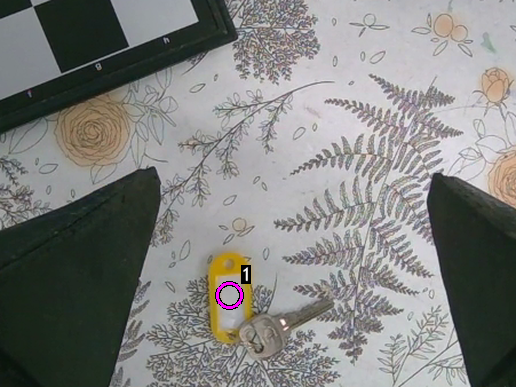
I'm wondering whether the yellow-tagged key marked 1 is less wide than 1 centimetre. no
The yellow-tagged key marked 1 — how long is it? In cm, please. 4.8
